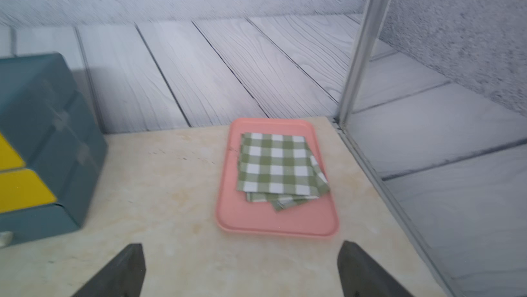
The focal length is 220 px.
required lateral move for the pink tray seen at (311, 220): right
forward fingertip travel left to the pink tray seen at (311, 220) (mm): 202
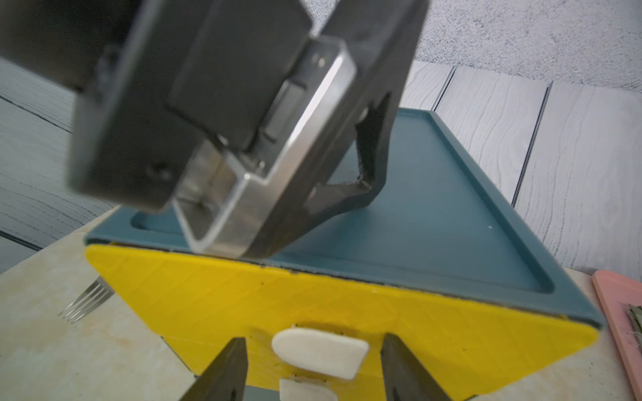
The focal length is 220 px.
required lateral move for the fork seen at (99, 291): left
forward fingertip travel left to the fork seen at (99, 291) (mm): 152
